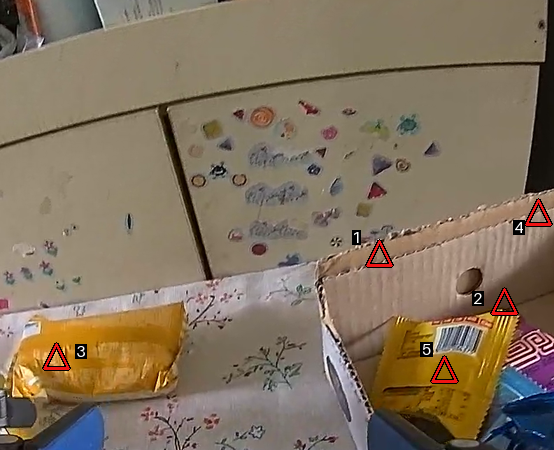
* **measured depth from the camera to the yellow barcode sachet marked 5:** 231 mm
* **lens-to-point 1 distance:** 272 mm
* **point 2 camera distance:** 318 mm
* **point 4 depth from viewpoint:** 292 mm
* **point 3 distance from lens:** 306 mm
